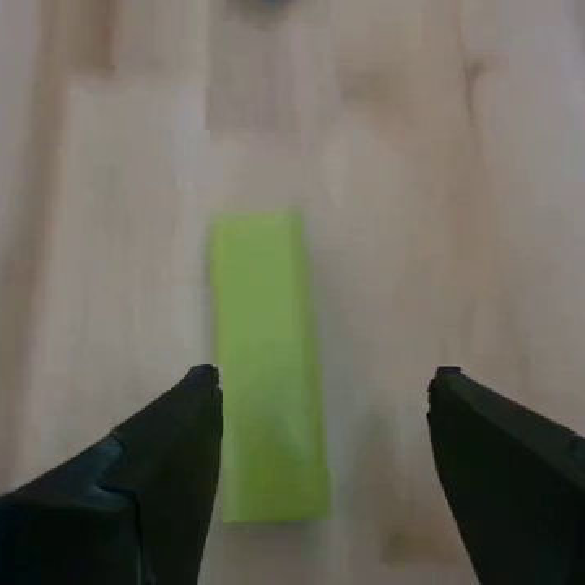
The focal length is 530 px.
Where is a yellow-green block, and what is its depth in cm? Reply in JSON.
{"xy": [270, 366], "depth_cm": 12.7}
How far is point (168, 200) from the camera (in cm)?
15.5
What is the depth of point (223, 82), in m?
0.171
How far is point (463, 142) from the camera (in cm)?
17.1
